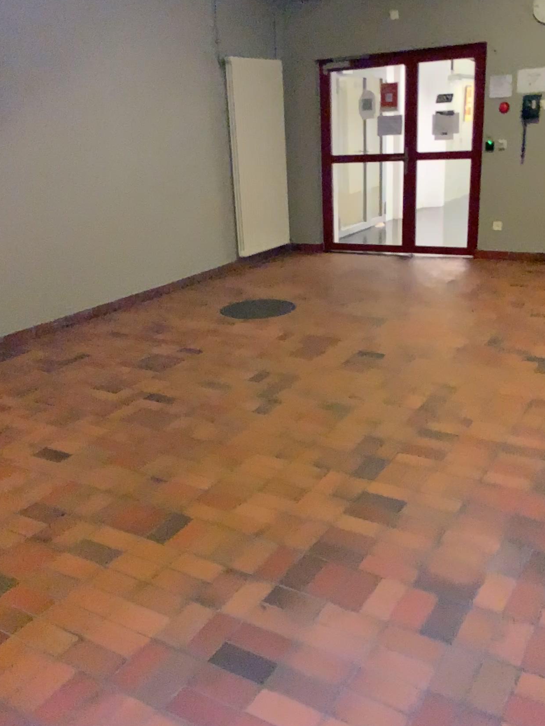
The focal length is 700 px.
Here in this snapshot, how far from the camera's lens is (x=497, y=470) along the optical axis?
3.09 meters

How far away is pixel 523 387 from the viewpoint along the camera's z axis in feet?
13.0

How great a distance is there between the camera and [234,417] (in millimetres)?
3799

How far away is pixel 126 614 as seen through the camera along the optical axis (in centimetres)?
228

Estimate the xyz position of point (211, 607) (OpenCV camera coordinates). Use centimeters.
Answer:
(-20, 81, 230)

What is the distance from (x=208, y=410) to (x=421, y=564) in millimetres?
1749

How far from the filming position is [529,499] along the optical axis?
9.31 feet

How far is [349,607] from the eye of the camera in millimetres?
2264

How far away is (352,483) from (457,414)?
36.5 inches

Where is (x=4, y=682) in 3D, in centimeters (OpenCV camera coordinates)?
(-78, 93, 202)

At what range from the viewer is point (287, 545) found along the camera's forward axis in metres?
2.62

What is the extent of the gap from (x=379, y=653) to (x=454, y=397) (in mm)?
2079

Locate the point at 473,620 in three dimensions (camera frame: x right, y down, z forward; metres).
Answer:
(0.63, 0.81, 2.18)

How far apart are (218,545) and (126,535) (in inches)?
14.9

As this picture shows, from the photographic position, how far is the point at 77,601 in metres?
2.36

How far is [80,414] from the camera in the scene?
3.95 m

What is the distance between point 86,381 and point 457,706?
3195 millimetres
